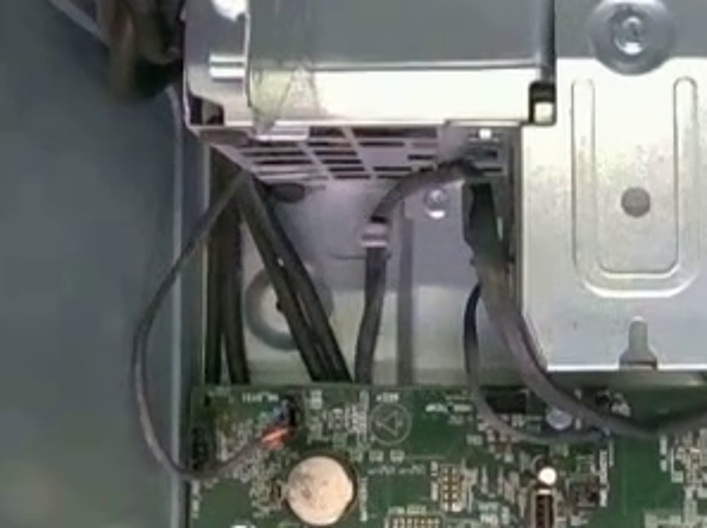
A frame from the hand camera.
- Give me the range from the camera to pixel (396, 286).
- 11.8 in
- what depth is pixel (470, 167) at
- 9.3 in
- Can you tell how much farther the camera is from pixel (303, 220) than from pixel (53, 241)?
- 4.2 in
